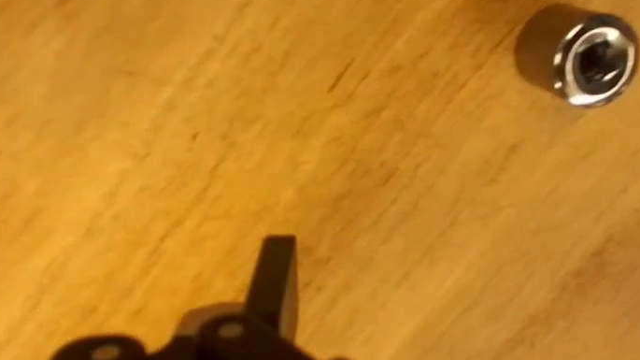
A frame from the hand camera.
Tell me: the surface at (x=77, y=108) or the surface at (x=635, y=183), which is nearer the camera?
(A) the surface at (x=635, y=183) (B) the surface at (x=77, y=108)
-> (B)
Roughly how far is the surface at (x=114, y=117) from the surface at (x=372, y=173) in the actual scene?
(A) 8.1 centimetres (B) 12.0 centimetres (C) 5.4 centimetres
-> (A)
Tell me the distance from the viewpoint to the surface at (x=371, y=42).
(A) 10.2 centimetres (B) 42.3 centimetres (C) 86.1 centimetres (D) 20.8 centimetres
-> (D)
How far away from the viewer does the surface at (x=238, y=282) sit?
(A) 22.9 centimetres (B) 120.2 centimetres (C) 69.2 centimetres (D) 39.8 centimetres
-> (A)
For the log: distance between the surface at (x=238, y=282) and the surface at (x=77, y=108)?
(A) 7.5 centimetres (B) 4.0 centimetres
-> (A)
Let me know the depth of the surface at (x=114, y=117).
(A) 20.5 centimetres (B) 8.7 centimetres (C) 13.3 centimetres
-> (A)
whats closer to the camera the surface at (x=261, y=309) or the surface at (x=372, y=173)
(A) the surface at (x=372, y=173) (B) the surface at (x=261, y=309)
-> (B)
